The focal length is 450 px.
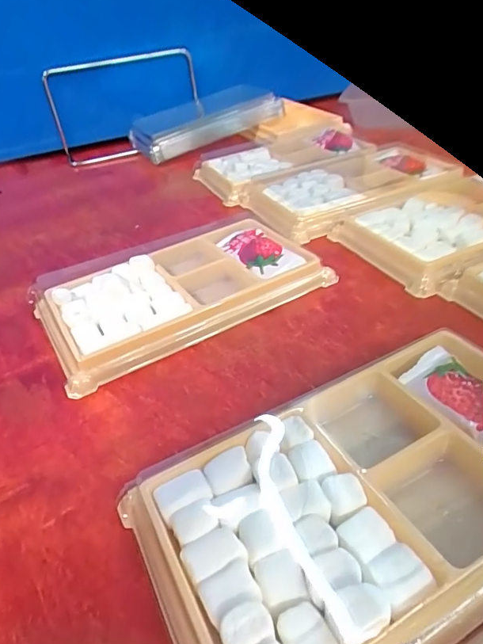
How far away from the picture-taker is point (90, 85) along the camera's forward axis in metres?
0.46

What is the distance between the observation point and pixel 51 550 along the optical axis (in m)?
0.14

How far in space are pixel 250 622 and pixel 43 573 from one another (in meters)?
0.07

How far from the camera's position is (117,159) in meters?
0.47

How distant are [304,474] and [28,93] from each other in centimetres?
49.2

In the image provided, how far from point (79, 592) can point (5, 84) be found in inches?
19.15

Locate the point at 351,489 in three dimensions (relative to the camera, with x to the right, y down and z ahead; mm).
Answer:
(31, 46, 124)

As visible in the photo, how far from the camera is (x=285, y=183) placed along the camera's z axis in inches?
12.61

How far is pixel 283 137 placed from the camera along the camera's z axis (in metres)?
0.40

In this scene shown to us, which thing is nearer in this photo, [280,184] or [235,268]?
[235,268]

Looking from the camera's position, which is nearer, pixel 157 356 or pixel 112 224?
pixel 157 356

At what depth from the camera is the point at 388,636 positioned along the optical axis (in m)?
0.10

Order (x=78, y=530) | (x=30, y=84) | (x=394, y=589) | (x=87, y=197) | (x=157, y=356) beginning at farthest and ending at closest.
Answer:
(x=30, y=84), (x=87, y=197), (x=157, y=356), (x=78, y=530), (x=394, y=589)

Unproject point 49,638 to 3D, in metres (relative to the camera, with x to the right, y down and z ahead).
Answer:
(-0.050, 0.082, 0.115)

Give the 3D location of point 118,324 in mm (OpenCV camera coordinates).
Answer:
(-56, 1, 206)

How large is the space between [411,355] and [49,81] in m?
0.46

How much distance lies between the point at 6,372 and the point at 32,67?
1.187ft

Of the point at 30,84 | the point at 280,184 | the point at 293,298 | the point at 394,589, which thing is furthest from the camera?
the point at 30,84

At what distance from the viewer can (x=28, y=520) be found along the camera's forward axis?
14.2 centimetres

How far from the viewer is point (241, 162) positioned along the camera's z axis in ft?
1.18

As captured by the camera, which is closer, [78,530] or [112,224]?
[78,530]

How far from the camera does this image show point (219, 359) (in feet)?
0.64

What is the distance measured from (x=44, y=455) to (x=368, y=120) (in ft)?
1.54
